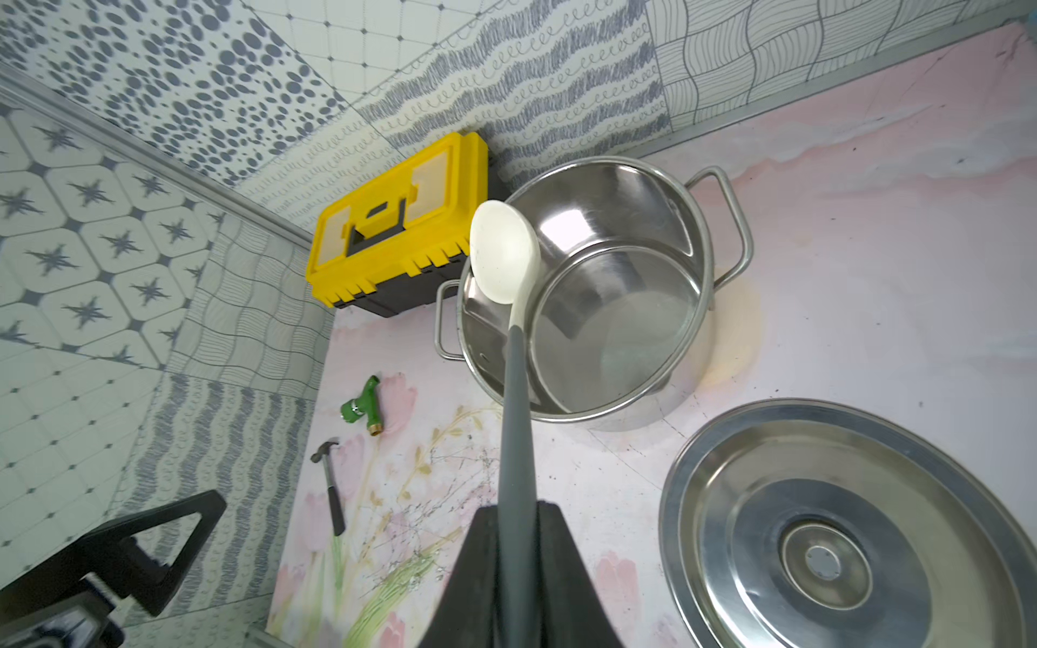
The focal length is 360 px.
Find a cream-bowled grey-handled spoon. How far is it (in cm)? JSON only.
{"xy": [502, 239], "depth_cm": 27.4}
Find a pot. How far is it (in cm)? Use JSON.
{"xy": [621, 302], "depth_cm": 50.1}
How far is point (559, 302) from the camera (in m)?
0.550
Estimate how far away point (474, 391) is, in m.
0.584
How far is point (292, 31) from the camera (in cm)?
45.9
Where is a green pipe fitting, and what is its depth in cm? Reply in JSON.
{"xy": [362, 406], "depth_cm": 67.5}
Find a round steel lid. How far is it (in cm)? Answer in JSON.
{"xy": [833, 538], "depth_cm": 30.7}
